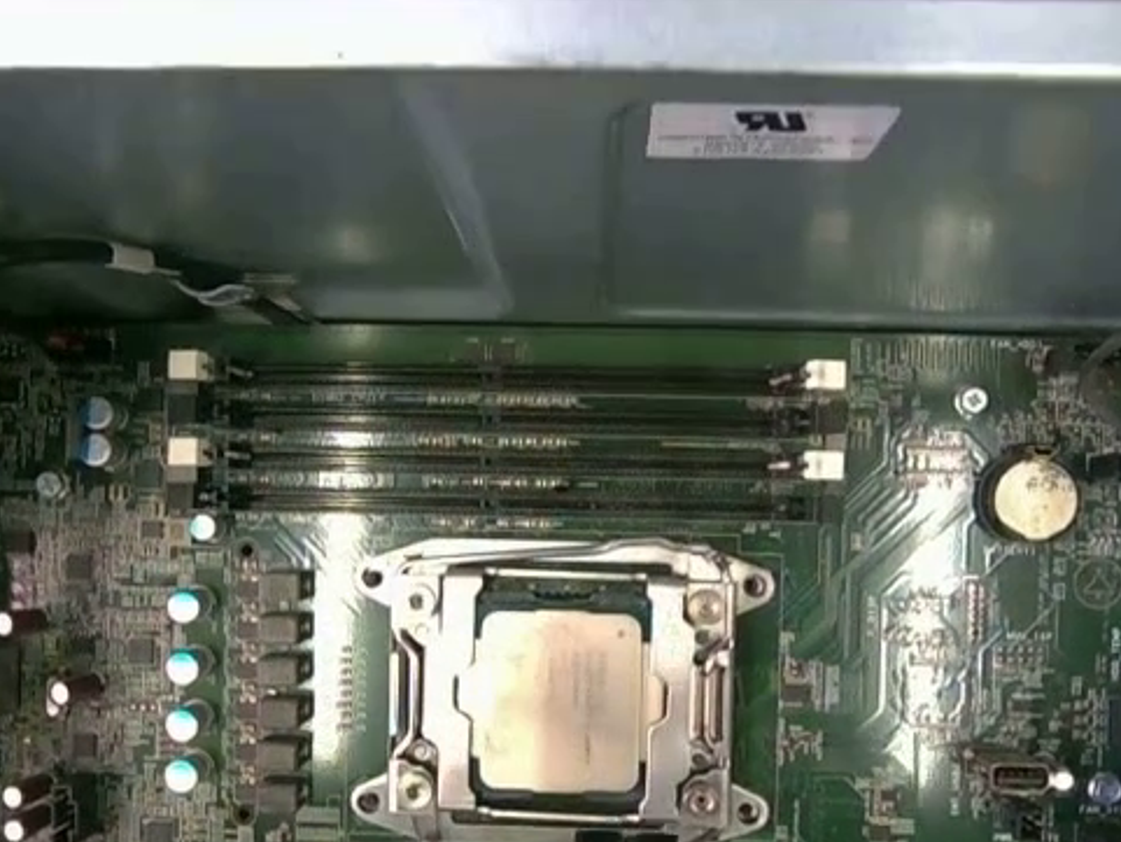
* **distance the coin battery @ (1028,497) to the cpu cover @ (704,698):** 0.091 meters
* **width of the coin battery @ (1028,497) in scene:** 0.024 meters
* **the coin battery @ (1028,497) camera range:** 0.220 meters
